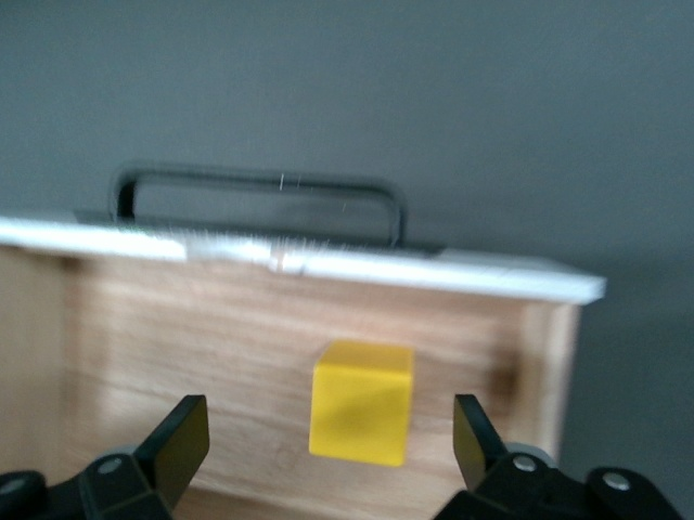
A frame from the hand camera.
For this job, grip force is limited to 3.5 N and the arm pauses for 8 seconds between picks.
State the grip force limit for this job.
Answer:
The grip force is limited to 3.5 N.
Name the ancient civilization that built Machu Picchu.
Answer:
Machu Picchu was built by the Inca civilization.
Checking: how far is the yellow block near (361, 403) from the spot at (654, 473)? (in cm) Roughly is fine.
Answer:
A straight line from the yellow block near (361, 403) to the spot at (654, 473) would be 33 cm long.
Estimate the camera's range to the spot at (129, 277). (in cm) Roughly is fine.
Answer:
The spot at (129, 277) lies at roughly 27 cm from the camera.
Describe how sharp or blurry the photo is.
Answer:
Somewhat blurry
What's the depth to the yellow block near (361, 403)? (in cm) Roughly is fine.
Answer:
The yellow block near (361, 403) is at a depth of 19 cm.
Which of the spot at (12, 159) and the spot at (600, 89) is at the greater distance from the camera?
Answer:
Of the two, the spot at (12, 159) and the spot at (600, 89), the farther is the spot at (12, 159).
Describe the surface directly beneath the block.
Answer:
Light wood grain
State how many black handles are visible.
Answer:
One handle
